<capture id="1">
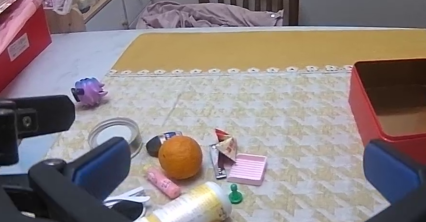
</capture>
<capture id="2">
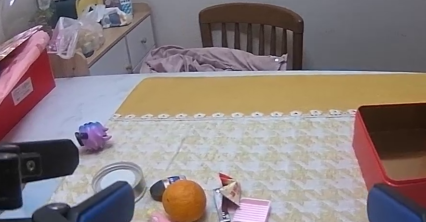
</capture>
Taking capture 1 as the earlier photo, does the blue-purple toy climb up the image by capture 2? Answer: No
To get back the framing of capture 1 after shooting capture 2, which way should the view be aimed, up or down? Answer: Down
